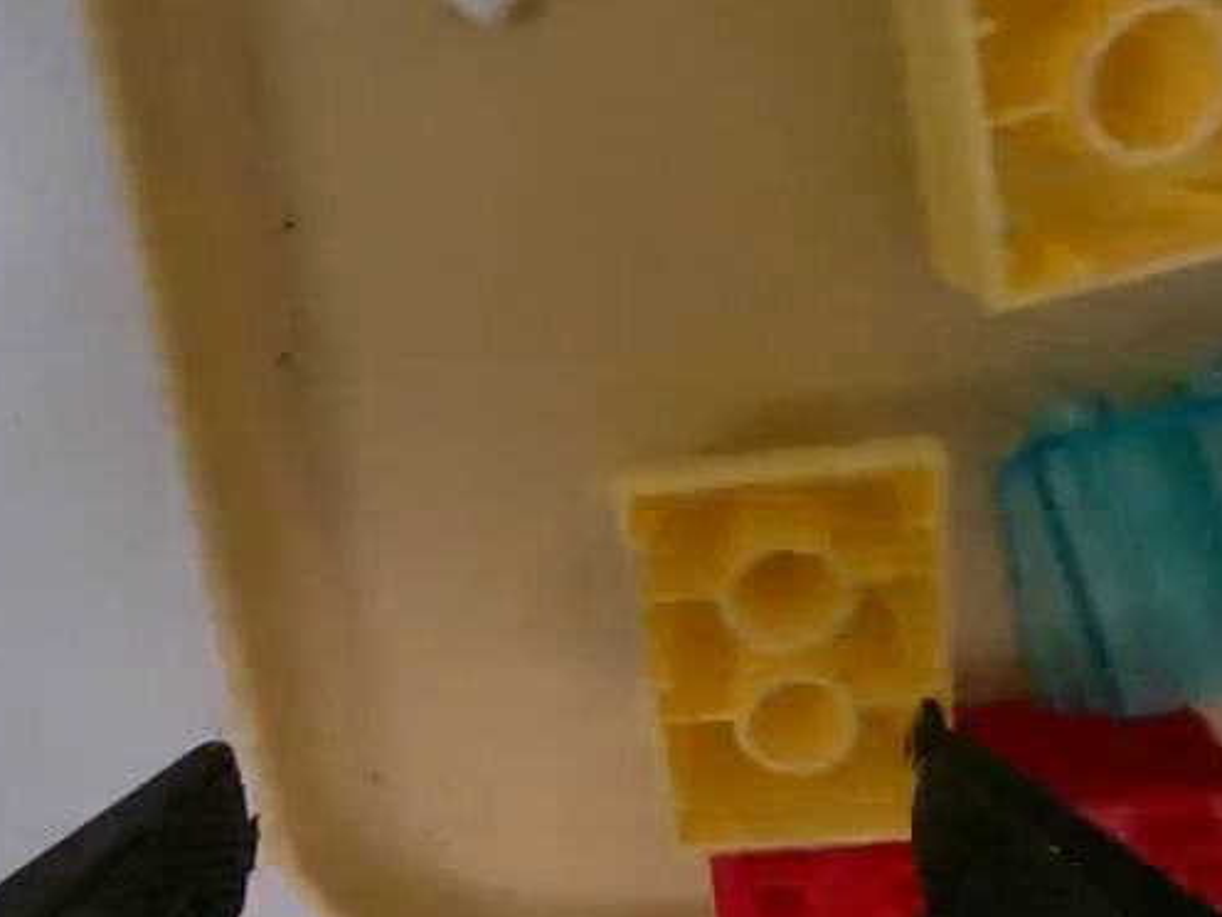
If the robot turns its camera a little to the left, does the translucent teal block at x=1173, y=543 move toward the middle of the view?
No
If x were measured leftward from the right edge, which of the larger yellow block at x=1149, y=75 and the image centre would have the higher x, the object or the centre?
The centre
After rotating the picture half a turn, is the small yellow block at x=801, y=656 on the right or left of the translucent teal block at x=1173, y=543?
Right
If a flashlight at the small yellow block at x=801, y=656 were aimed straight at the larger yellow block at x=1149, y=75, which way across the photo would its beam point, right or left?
Right
